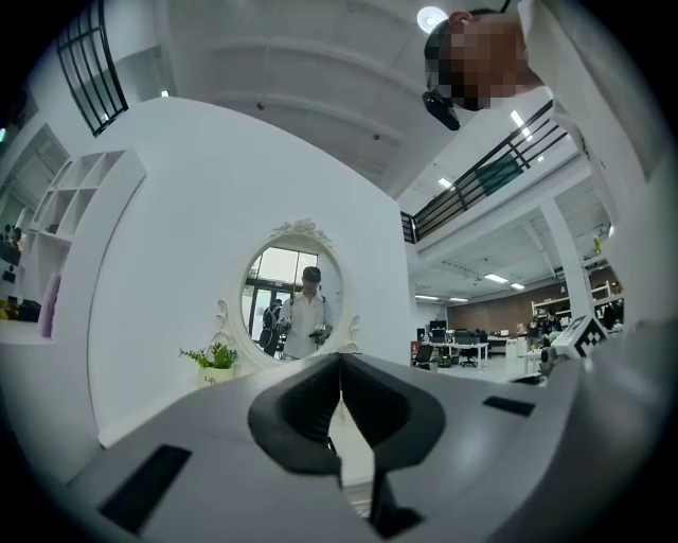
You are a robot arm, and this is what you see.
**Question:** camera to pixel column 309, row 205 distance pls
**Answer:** 876 mm

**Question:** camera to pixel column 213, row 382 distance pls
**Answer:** 382 mm

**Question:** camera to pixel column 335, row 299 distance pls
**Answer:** 773 mm

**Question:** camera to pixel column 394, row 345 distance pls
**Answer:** 813 mm

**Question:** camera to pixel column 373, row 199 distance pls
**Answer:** 1092 mm

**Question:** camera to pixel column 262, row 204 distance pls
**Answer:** 776 mm

